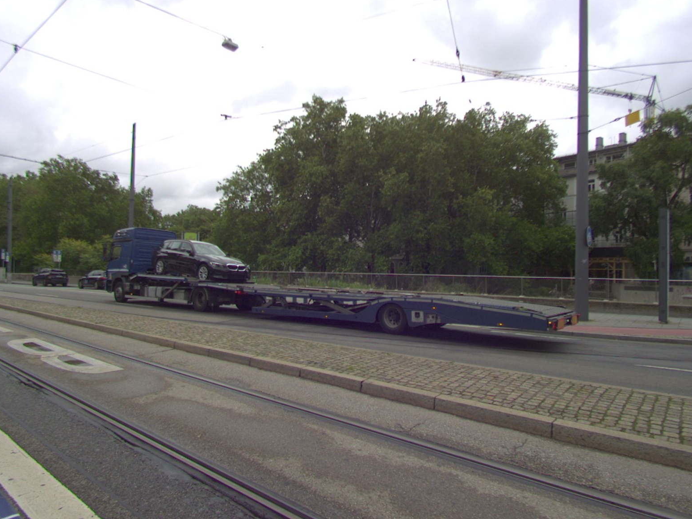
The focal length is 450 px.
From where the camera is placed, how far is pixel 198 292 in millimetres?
15854

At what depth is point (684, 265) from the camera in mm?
44428

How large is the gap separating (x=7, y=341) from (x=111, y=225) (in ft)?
243

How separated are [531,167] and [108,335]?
5417 centimetres

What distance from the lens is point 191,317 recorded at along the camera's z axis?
13.4 m

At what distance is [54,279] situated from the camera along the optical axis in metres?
38.5

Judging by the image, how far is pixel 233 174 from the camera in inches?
2582

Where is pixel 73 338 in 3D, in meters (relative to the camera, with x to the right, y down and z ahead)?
(-5.67, 1.59, 9.06)

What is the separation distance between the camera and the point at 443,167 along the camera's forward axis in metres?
48.5

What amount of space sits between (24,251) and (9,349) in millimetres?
72458

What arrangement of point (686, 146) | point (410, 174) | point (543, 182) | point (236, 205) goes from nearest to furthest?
point (686, 146) < point (543, 182) < point (410, 174) < point (236, 205)

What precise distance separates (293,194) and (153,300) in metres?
41.5

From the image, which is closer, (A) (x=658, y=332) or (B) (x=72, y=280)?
(A) (x=658, y=332)

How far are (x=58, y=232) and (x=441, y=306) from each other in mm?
68694

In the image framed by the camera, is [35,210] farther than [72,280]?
Yes

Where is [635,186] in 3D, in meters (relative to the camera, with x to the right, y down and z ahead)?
(26.44, -6.53, 41.92)

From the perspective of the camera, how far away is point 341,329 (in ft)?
37.0

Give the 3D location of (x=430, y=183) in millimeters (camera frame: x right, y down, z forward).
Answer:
(8296, -7257, 44212)

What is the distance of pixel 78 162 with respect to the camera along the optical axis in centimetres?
7045

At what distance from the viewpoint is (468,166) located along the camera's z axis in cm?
5377

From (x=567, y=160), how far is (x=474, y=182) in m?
18.4

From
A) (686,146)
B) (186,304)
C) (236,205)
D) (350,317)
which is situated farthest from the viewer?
(236,205)

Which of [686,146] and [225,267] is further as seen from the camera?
[686,146]
